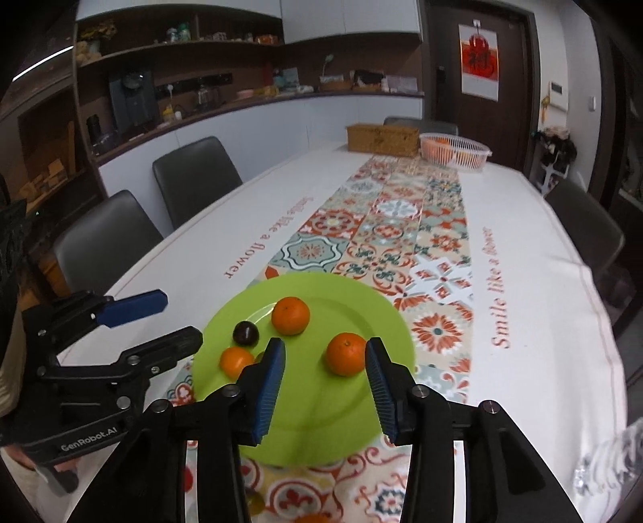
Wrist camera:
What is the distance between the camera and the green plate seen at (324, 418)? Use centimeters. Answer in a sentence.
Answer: The green plate seen at (324, 418) lies at roughly 18.7cm from the camera.
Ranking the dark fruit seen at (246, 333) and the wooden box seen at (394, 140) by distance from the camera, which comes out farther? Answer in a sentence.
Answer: Comparing how far the dark fruit seen at (246, 333) and the wooden box seen at (394, 140) are from the camera, the farther is the wooden box.
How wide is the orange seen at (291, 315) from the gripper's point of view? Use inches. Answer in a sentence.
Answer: From the image, the width of the orange seen at (291, 315) is estimated at 1.6in.
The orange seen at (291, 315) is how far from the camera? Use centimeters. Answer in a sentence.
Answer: The orange seen at (291, 315) lies at roughly 24.3cm from the camera.
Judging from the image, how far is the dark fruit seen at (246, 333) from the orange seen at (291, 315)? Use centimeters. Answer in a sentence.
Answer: The direct distance between the dark fruit seen at (246, 333) and the orange seen at (291, 315) works out to 5.1cm.
